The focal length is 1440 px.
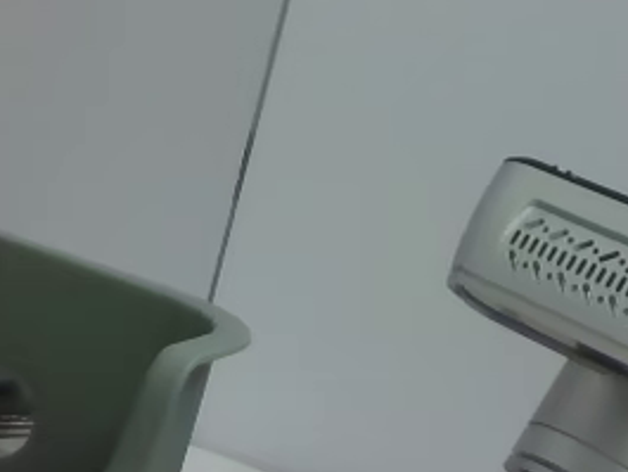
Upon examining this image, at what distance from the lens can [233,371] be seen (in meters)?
0.926

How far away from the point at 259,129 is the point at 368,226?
0.093 m

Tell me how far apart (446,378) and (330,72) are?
0.662 feet

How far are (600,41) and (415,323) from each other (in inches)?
7.97

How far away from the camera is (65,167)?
0.739 metres

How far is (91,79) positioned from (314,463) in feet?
1.011

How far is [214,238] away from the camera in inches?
36.05

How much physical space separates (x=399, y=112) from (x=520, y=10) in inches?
3.71

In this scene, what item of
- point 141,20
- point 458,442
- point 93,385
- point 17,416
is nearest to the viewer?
point 93,385

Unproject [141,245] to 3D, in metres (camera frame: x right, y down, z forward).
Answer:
(-0.101, 0.006, 0.843)

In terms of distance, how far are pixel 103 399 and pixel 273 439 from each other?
0.521 metres

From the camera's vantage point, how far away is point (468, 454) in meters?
0.887

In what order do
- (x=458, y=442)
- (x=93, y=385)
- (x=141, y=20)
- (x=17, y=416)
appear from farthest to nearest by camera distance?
(x=458, y=442) > (x=141, y=20) > (x=17, y=416) > (x=93, y=385)

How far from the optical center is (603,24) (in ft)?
2.770

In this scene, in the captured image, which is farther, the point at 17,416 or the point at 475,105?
the point at 475,105

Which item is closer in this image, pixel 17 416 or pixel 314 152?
pixel 17 416

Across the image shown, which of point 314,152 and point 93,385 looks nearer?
point 93,385

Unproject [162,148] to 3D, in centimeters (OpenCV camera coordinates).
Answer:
(-8.8, -5.1, 83.3)

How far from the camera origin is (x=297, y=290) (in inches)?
35.79

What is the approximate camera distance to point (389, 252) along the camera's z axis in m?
0.890

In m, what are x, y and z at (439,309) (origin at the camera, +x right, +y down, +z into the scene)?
(0.077, 0.045, 0.885)

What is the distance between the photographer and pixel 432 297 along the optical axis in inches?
34.86

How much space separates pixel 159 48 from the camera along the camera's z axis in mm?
793
